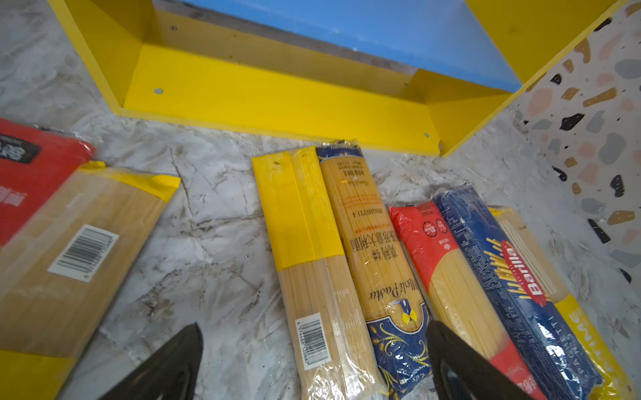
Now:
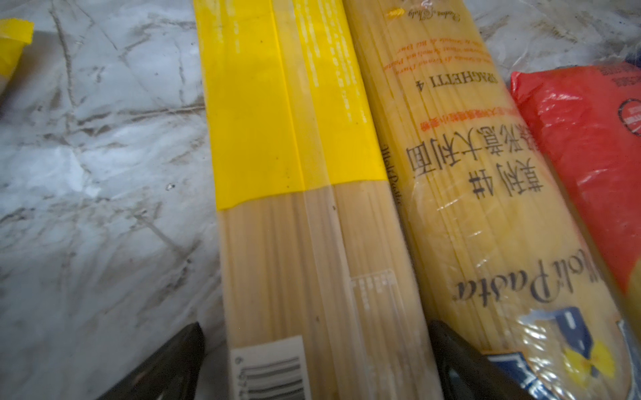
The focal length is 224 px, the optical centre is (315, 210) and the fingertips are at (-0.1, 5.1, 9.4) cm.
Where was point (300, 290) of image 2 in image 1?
[316, 297]
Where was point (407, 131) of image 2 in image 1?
[350, 232]
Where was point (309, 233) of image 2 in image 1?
[318, 276]
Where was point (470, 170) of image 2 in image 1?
[373, 250]
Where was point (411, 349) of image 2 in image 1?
[355, 316]
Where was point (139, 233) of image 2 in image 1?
[234, 279]
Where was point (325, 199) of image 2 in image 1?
[323, 263]
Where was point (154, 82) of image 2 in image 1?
[232, 203]
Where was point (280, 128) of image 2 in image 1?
[304, 234]
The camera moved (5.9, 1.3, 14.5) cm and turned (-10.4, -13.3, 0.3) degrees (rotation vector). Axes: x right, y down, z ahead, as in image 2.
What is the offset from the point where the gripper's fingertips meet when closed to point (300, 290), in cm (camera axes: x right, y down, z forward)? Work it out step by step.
In image 1: (316, 297)
Lens distortion: small
Without the rotation = (316, 297) rotated by (10.4, 13.3, -0.3) degrees = (368, 254)
Shift in x = 368 - 300 = 68 px
Pixels from centre = 368 - 315 = 53 px
Depth = (focal length * move right - pixels from centre * move ahead) / shift = (224 * 5.9 - 53 * 14.5) / 68 = (1321.6 - 768.5) / 68 = 553.1 / 68 = 8.1 cm
Right of the camera: about -0.6 cm
Down from the camera: about 2.7 cm
From the fingertips = (right, down, depth) - fingertips = (-0.6, 2.7, 8.1) - (-0.1, 5.1, 9.4) = (-0.5, -2.4, -1.3) cm
If I closed now, would that point be between the fingertips? no
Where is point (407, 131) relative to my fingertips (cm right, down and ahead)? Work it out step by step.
In image 1: (350, 232)
Lens distortion: small, but non-square pixels can throw off triangulation
Depth by eye: about 10.7 cm
Right of the camera: about 4.4 cm
Down from the camera: about -3.5 cm
From the fingertips = (right, down, depth) - fingertips = (4.4, -3.5, 10.7) - (-0.1, 5.1, 9.4) = (4.5, -8.6, 1.3) cm
If I closed now, would that point be between the fingertips? no
